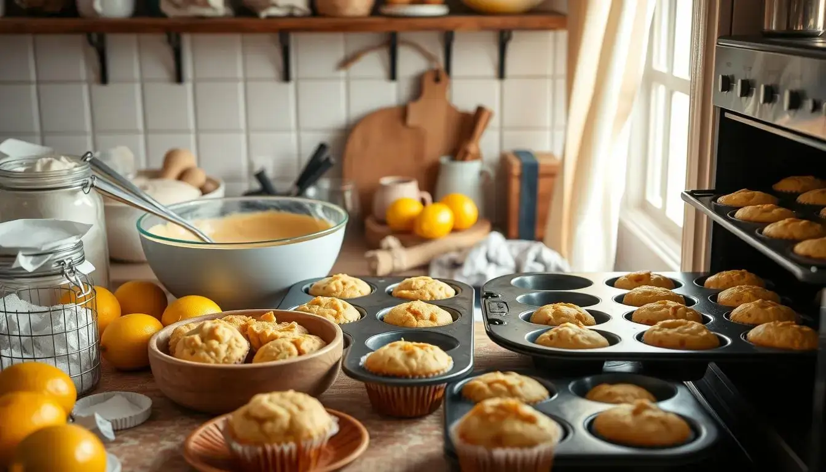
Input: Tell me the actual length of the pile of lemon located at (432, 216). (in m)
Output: 0.16 meters
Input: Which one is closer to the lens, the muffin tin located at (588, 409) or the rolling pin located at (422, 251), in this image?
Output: the muffin tin
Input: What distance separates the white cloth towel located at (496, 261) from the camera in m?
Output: 2.03 meters
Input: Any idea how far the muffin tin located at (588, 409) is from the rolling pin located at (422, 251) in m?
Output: 0.94 meters
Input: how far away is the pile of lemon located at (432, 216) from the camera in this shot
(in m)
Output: 2.13 meters
